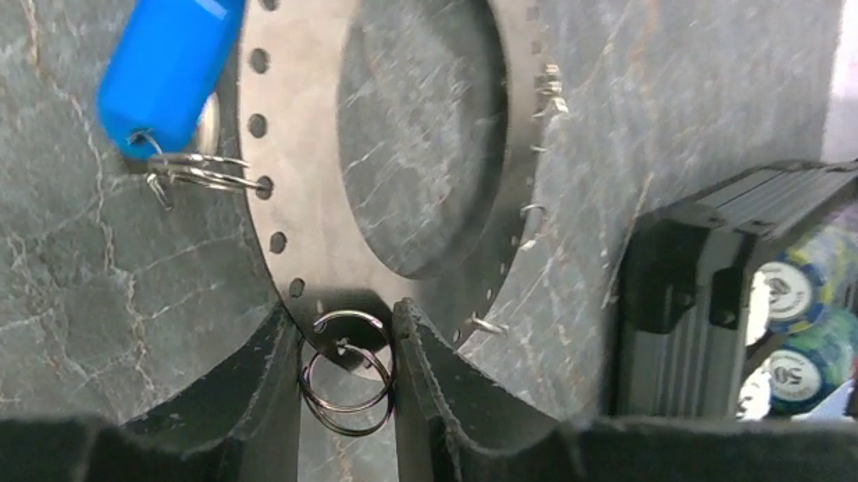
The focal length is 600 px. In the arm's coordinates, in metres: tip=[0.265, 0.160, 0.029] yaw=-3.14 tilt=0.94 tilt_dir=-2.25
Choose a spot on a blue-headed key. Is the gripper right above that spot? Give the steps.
Blue-headed key: pixel (178, 36)
Where the gripper would land: (348, 308)
Offset right in the image ≈ -0.037 m
Offset up in the image ≈ 0.062 m
Image right, in the arm's axes = (cos(yaw), sin(yaw)) = (cos(-3.14), sin(-3.14)) = (-1.000, -0.002)
Image up, in the arm's axes = (-sin(yaw), cos(yaw)) = (0.002, -1.000)
Move = offset right × image right + offset up × image up = -0.037 × (-1.000, -0.002) + 0.062 × (0.002, -1.000) = (0.037, -0.062) m
Goal = tip + move = (0.265, 0.160) + (0.037, -0.062) = (0.302, 0.098) m
Distance to move = √(0.037² + (-0.062)²) = 0.072 m
Lined up (within 0.02 m)? 0.072 ≥ 0.02, so no
